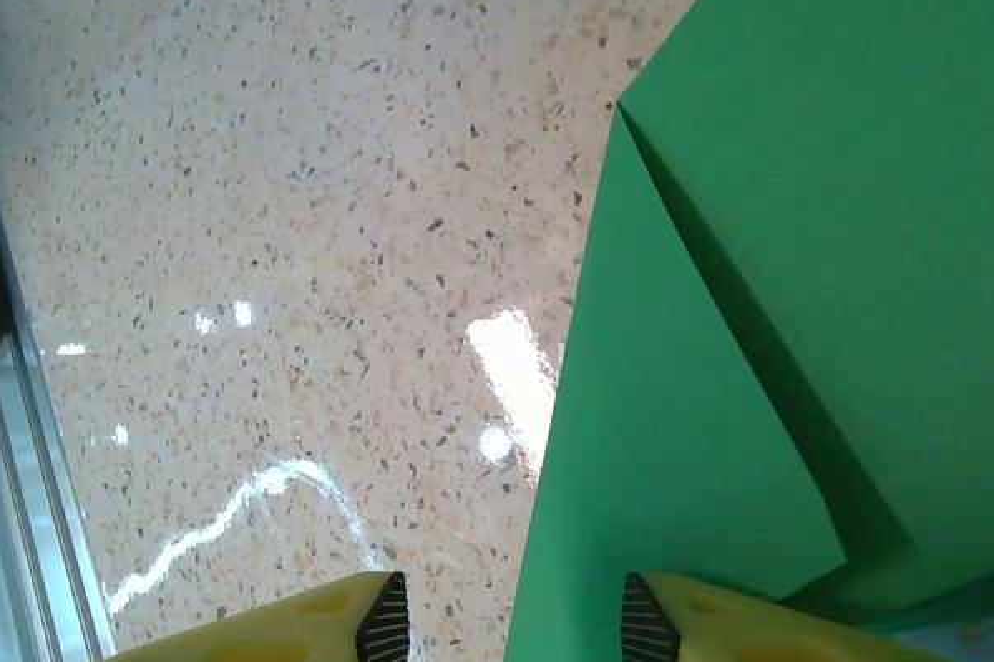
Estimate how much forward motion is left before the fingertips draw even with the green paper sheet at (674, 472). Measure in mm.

11 mm

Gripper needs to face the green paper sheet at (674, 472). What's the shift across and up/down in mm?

right 24 mm and up 15 mm

